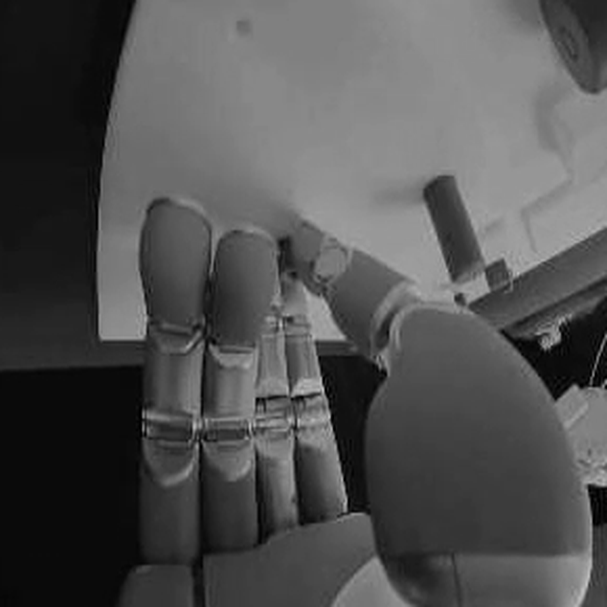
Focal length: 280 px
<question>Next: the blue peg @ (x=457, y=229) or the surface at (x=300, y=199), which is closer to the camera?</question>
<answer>the blue peg @ (x=457, y=229)</answer>
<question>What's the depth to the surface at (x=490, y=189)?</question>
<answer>14.1 cm</answer>
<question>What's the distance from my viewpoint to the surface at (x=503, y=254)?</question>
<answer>21.3 cm</answer>
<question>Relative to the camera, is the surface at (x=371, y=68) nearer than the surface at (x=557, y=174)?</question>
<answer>yes</answer>
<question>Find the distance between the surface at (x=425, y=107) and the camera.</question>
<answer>9.7 cm</answer>
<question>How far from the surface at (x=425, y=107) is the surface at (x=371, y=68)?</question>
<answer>2.9 cm</answer>
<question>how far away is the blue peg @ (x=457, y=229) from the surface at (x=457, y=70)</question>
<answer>5.3 cm</answer>
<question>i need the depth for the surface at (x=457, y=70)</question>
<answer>8.2 cm</answer>
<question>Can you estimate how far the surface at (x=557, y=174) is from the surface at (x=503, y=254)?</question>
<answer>9.3 cm</answer>
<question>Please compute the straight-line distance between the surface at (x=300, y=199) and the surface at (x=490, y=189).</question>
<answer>11.3 cm</answer>
